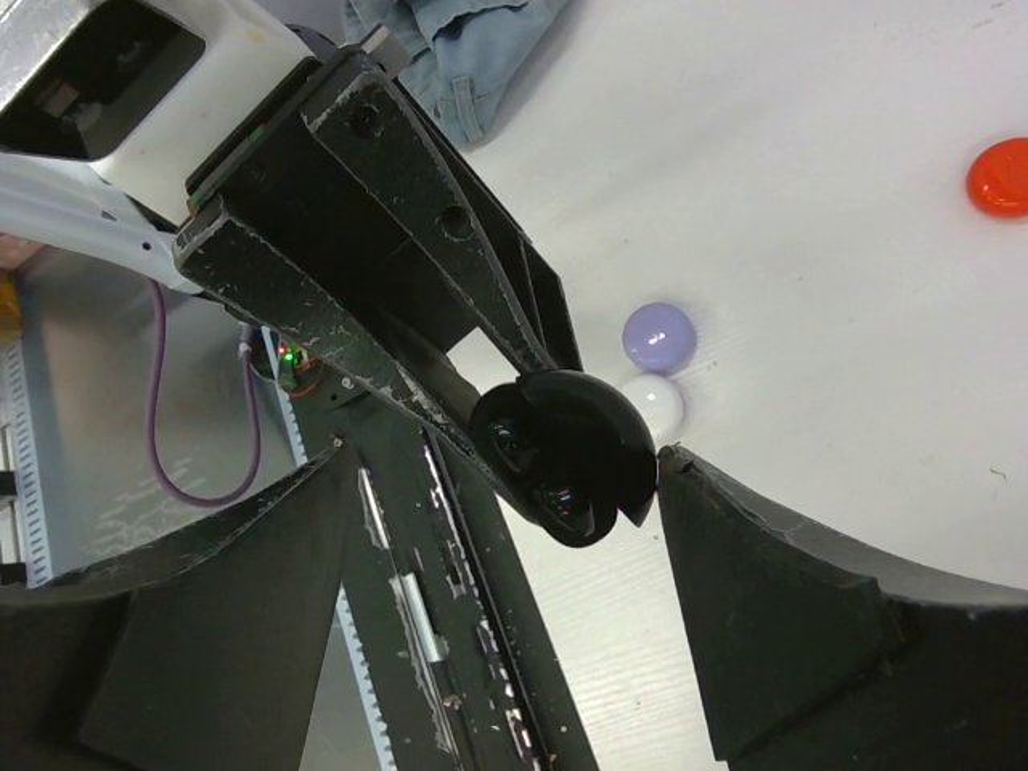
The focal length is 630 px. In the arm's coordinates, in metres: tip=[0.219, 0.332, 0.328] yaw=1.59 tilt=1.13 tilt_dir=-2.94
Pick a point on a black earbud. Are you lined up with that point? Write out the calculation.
Black earbud: pixel (566, 440)
Spot straight below the gripper: (526, 463)
Offset right in the picture ≈ 0.012 m
Offset up in the picture ≈ 0.005 m
Picture right, in the arm's axes = (cos(yaw), sin(yaw)) = (cos(1.59), sin(1.59)) = (-0.019, 1.000)
Picture up, in the arm's axes = (-sin(yaw), cos(yaw)) = (-1.000, -0.019)
Move = offset right · picture right + offset up · picture up = 0.012 · (-0.019, 1.000) + 0.005 · (-1.000, -0.019) = (-0.005, 0.012) m
Goal = tip + move = (0.219, 0.332) + (-0.005, 0.012) = (0.214, 0.344) m
Distance to move = √((-0.005)² + 0.012²) = 0.013 m
Lined up (within 0.02 m)? 0.013 < 0.02, so yes
